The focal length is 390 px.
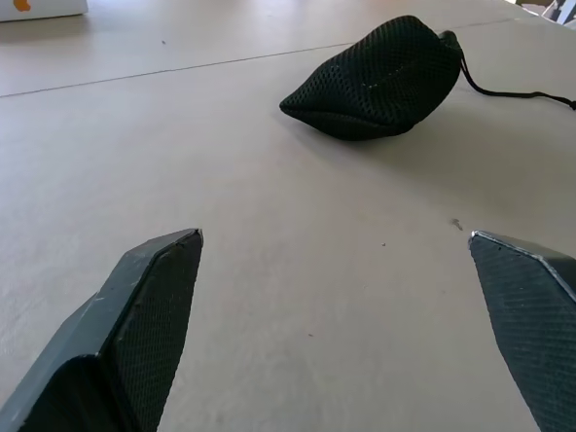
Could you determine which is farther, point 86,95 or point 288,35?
point 288,35

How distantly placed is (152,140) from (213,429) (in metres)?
0.14

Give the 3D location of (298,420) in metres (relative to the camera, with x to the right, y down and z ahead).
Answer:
(0.003, 0.064, 0.117)

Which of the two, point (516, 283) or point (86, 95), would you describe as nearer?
point (516, 283)

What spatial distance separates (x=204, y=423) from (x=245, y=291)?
0.159 ft

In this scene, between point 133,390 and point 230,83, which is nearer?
point 133,390

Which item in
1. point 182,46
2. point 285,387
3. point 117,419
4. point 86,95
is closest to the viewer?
point 117,419

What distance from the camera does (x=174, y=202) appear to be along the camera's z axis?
172 millimetres

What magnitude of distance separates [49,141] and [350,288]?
0.519 ft

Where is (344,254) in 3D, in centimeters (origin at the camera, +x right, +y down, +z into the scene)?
(2.5, 1.7, 16.9)

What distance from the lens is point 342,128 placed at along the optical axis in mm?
233

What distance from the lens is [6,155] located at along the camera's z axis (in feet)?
0.57

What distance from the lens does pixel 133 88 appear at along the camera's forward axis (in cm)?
23.4

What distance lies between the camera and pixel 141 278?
0.227 ft

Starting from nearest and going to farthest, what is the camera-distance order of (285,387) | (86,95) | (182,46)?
(285,387)
(86,95)
(182,46)

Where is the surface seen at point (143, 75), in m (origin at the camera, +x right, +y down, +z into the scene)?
(-0.092, -0.090, 0.247)

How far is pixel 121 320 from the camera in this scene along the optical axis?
61 millimetres

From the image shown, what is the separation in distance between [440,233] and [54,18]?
305mm

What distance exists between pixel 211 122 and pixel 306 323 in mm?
135

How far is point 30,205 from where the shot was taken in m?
0.16

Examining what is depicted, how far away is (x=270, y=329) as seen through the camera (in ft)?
0.45

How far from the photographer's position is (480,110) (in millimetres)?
305

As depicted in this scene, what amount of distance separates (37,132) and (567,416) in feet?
0.74
